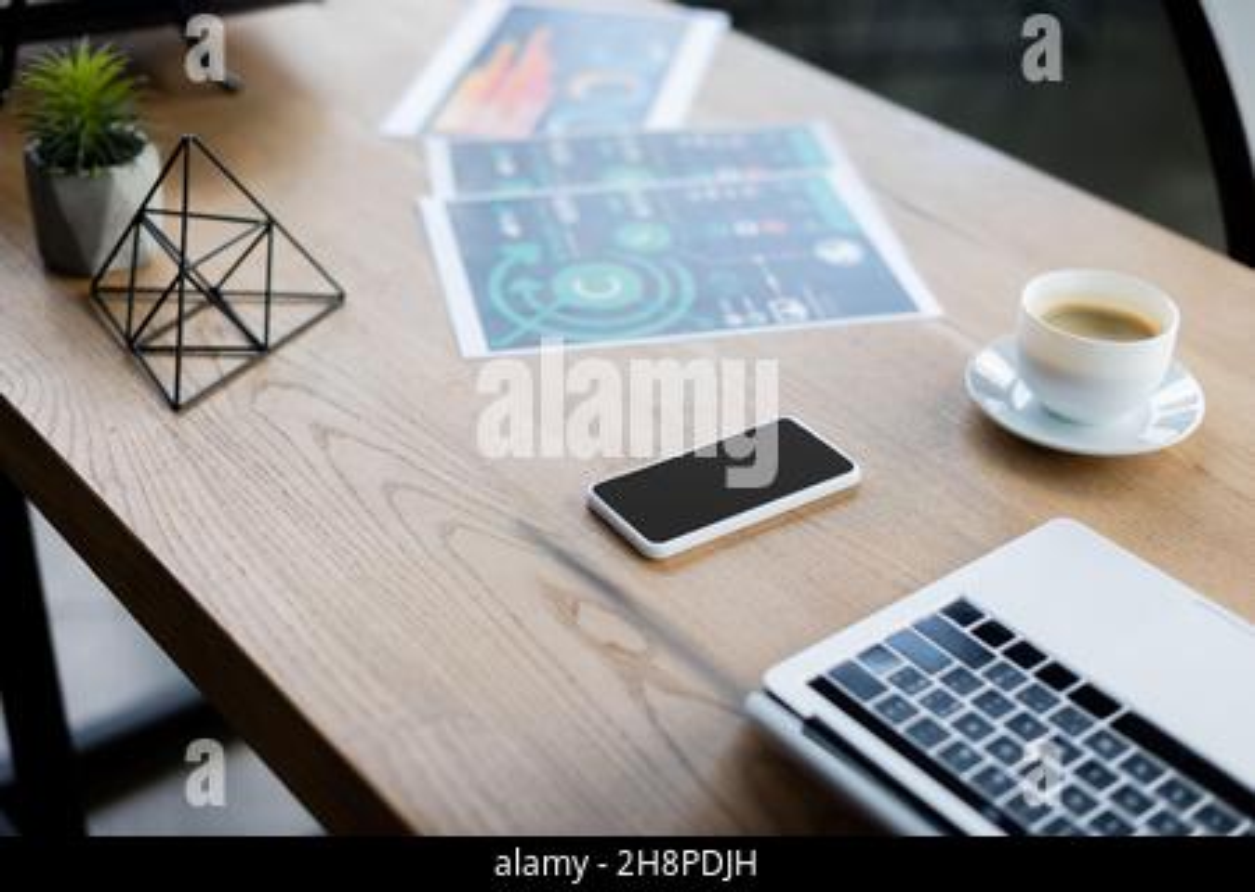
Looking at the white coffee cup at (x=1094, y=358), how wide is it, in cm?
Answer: 8.7 centimetres wide.
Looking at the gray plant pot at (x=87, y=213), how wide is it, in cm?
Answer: 9.3 centimetres wide.
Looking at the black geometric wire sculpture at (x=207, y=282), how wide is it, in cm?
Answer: 15.0 centimetres wide.
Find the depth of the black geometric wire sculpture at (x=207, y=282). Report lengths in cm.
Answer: Maybe 145.4 centimetres.
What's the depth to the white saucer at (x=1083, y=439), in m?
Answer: About 1.334 metres from the camera.
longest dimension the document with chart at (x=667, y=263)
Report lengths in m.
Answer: Around 0.296 metres, longest side.
